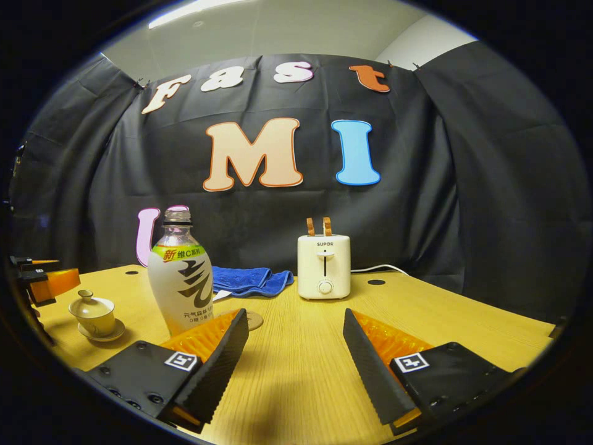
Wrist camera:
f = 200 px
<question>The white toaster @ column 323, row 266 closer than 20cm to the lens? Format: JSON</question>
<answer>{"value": false}</answer>
